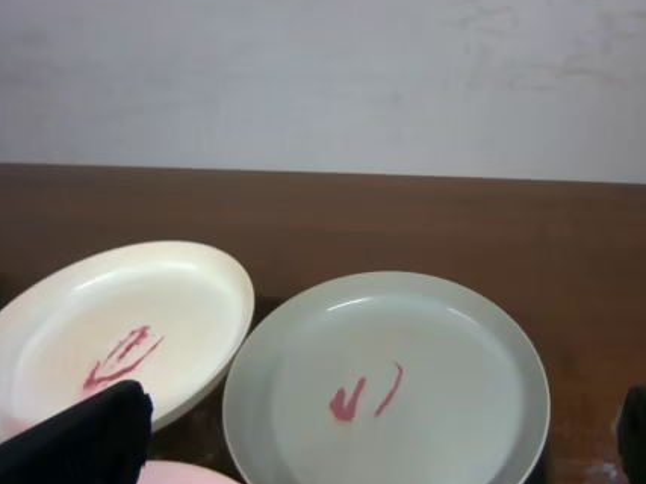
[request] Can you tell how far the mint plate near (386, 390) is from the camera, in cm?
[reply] 30.8
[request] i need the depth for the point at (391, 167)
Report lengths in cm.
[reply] 63.2
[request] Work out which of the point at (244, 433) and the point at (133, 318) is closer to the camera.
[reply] point at (244, 433)
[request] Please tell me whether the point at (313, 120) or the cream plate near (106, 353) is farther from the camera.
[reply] point at (313, 120)
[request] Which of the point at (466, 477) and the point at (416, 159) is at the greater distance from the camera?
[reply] point at (416, 159)
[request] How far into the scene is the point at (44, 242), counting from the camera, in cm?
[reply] 54.1
